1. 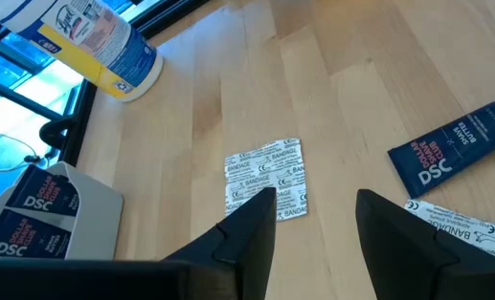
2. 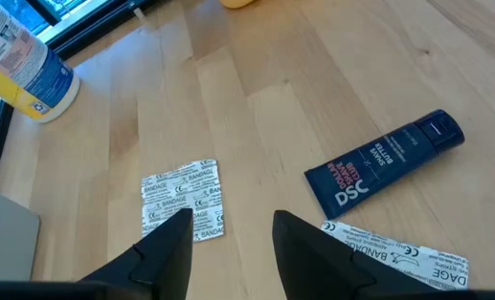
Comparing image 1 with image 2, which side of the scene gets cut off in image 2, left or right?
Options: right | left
left
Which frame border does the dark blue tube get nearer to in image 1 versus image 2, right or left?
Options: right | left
right
